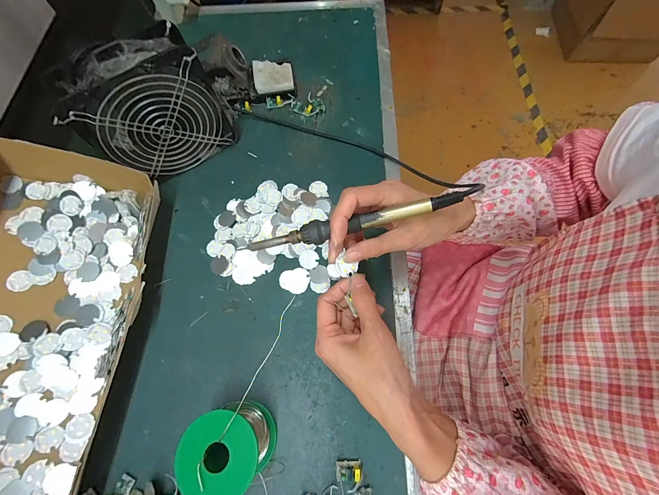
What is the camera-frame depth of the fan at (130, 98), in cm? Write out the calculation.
Edges: (53, 124), (189, 45)
Physical size across the line of sight: about 19.6 cm
Size in pixels = sqrt((189 - 53)^2 + (124 - 45)^2) = 157 px
Focal length: about 290 px
Depth = focal length * physical size / size in pixels = 290 * 19.6 / 157 = 36.2 cm
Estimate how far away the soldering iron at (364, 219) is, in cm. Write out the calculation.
Edges: (238, 249), (468, 196)
Physical size across the line of sight: about 21.5 cm
Size in pixels = sqrt((468 - 238)^2 + (249 - 196)^2) = 236 px
Depth = focal length * physical size / size in pixels = 290 * 21.5 / 236 = 26.4 cm
